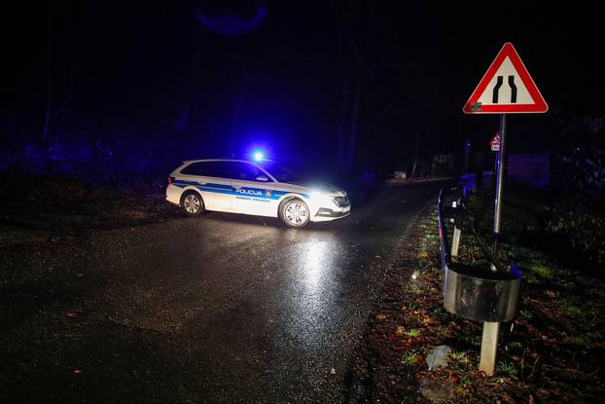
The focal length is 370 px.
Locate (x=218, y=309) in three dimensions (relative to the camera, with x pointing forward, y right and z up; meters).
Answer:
(4.47, -1.03, -1.31)

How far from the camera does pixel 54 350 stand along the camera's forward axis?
3.34 m

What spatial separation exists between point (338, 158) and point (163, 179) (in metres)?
15.3

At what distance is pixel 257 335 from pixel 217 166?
7.24 metres

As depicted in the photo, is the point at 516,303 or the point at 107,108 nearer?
the point at 516,303

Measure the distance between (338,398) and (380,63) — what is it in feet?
90.5

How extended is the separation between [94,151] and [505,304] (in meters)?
17.1

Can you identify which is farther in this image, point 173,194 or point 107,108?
point 107,108

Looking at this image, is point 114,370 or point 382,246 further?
point 382,246

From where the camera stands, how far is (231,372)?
3201 millimetres

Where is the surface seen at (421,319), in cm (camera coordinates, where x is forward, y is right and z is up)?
(431, 140, -138)

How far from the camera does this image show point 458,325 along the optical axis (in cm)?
407

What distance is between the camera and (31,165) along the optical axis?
43.0 feet

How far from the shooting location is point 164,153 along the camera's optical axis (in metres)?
19.3

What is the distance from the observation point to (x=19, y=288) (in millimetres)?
4691

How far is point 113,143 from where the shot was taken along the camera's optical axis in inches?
667

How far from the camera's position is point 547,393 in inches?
113

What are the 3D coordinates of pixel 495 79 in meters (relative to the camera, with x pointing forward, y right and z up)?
(4.10, 2.16, 1.37)

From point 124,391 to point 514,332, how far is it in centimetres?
381

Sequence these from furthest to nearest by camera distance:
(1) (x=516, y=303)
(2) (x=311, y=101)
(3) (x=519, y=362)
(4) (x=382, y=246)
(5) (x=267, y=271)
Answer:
(2) (x=311, y=101)
(4) (x=382, y=246)
(5) (x=267, y=271)
(3) (x=519, y=362)
(1) (x=516, y=303)

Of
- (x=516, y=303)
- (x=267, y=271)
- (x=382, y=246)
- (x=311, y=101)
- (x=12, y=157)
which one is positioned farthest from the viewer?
(x=311, y=101)

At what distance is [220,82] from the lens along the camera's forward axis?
2734 centimetres

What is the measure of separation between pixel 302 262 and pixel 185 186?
5.36 meters
